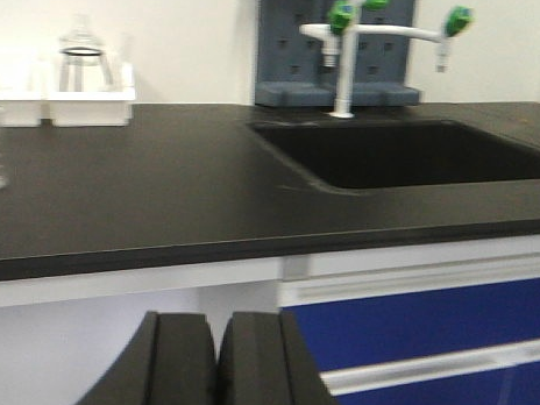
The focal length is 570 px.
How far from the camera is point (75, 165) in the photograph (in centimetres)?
82.4

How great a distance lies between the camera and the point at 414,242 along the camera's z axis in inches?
27.80

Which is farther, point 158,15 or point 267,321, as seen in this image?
point 158,15

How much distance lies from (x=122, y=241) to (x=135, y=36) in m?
0.760

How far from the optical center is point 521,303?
813mm

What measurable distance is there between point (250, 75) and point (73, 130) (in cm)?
49.2

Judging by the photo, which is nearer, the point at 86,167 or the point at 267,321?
the point at 267,321

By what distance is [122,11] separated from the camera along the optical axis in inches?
47.14

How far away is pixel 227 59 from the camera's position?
4.328 ft

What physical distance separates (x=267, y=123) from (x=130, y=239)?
63.0cm

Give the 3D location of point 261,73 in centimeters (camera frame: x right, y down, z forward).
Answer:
(-2.1, -29.7, 132.7)

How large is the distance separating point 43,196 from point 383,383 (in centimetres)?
50.0

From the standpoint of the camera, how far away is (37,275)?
21.68 inches

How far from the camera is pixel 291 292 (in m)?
0.685

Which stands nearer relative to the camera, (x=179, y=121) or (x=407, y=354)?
(x=407, y=354)

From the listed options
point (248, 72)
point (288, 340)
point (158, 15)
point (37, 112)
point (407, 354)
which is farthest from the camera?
point (248, 72)

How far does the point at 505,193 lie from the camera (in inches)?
33.35

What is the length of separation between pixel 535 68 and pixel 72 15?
4.006 feet

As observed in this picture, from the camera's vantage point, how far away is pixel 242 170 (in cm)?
86.2

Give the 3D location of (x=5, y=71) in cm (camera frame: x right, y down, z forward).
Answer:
(-53.9, -26.8, 113.9)

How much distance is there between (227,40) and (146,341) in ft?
4.145

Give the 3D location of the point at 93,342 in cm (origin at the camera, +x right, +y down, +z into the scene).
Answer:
(-29.2, 23.3, 93.4)

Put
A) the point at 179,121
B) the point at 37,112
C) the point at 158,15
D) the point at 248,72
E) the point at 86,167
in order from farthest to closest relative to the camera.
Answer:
the point at 248,72
the point at 158,15
the point at 179,121
the point at 37,112
the point at 86,167
